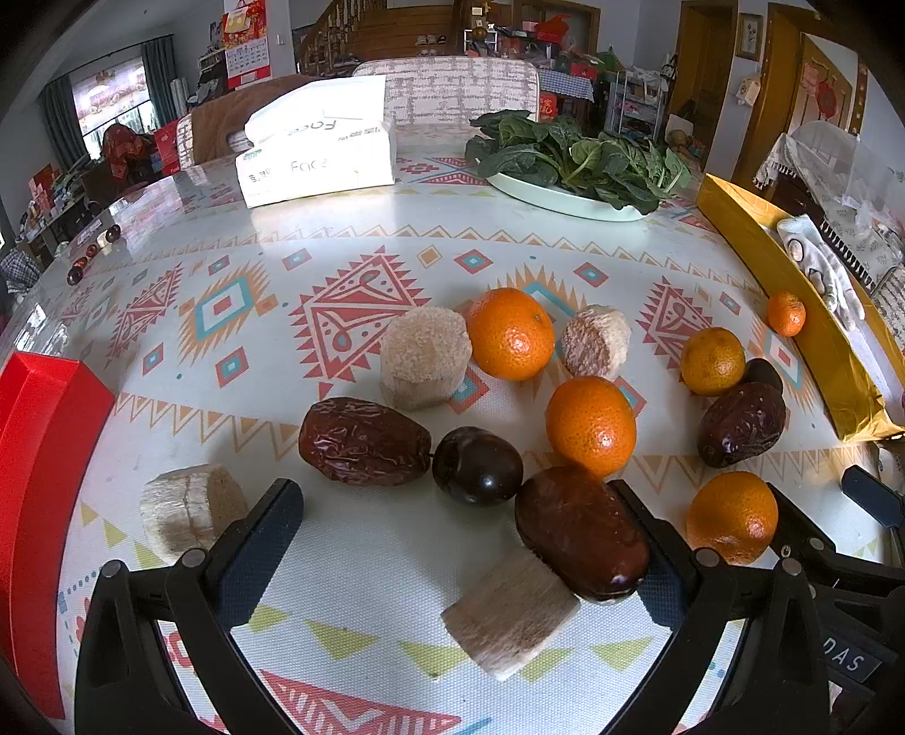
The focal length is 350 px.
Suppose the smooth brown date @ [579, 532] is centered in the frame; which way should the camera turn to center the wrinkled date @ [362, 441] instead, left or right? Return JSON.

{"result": "left"}

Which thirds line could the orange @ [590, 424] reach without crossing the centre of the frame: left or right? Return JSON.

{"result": "right"}

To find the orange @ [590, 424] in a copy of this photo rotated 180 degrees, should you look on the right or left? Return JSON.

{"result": "left"}

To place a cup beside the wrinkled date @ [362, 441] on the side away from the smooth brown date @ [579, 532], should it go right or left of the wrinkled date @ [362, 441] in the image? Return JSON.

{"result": "left"}

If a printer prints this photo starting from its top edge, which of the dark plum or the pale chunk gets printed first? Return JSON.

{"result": "the dark plum"}

